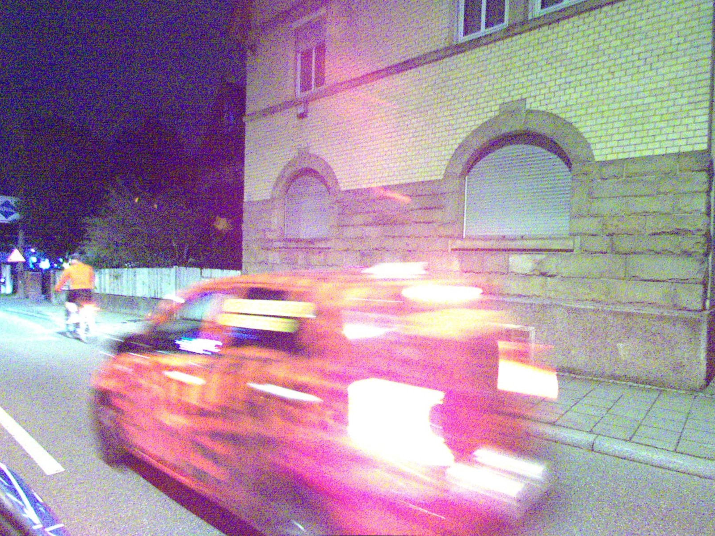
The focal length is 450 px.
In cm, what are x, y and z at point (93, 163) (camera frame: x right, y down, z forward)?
(-1704, -655, 2937)

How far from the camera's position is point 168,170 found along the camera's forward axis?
40167 mm

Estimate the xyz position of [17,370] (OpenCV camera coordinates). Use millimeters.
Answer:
(-5268, 1556, 7102)

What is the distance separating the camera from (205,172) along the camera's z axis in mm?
40550

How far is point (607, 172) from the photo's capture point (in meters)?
5.50

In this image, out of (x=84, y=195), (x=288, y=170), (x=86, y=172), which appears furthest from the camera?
(x=84, y=195)

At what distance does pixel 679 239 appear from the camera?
497 centimetres

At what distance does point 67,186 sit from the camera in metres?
28.2

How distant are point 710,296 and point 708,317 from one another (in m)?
0.28

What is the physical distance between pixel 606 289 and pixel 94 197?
3184 cm

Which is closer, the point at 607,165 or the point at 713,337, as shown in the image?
the point at 713,337

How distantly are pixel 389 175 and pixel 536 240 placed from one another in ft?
9.53

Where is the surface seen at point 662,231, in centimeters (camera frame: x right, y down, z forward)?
(354, -41, 506)

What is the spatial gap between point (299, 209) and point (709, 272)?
7380 mm

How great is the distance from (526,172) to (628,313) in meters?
2.34

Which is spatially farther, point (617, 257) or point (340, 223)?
point (340, 223)

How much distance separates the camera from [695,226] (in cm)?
483

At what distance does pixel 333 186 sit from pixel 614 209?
16.8ft

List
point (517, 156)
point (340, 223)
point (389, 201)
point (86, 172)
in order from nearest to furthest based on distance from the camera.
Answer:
point (517, 156) → point (389, 201) → point (340, 223) → point (86, 172)

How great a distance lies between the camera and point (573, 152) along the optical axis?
5753 millimetres

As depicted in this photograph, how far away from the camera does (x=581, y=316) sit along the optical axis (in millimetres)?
5767

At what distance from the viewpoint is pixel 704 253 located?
4.83m

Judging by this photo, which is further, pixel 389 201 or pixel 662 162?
pixel 389 201
